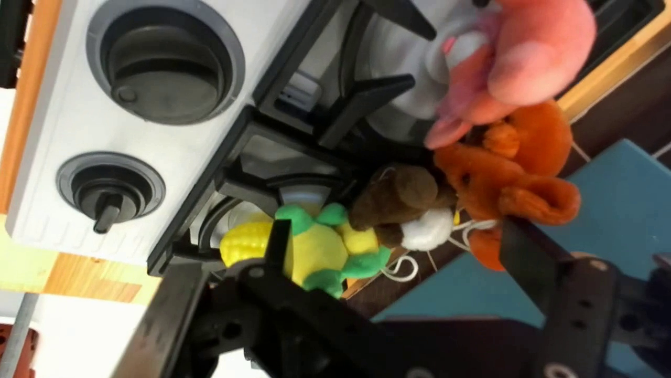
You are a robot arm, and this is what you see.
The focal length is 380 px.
> What's the distance from my viewpoint to point (202, 255)? I need it in centimetres. Number only.
23.1
> Could you estimate how far point (644, 302) is from the camera? I need it in centimetres. Number only.
10.4
> What distance separates point (545, 112) from the camera? I need it in centimetres. Number only.
15.8
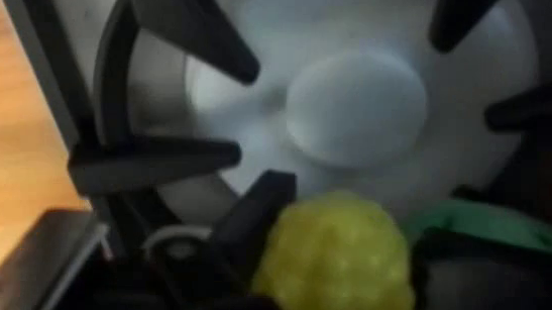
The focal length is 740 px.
> What's the distance from my viewpoint to point (414, 191)? I need it in centimetres. Number only.
18.0
> Could you estimate how far point (220, 165) is from the camera? I need it in centimetres. Number only.
17.1
> What distance separates point (333, 164) from the camera? I need it in centimetres. Number only.
17.6
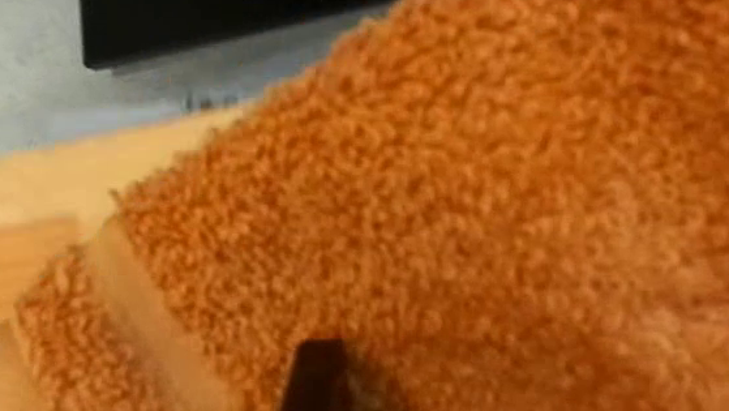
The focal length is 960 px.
> What's the distance from my viewpoint to point (299, 270)? I need it in centimetres. Number only.
15.7
> Could you estimate how far point (468, 102) is from the camera? I need it in centimetres. Number only.
14.5
> What distance separates point (587, 373) from the camera? I need it in centimetres. Number only.
13.7
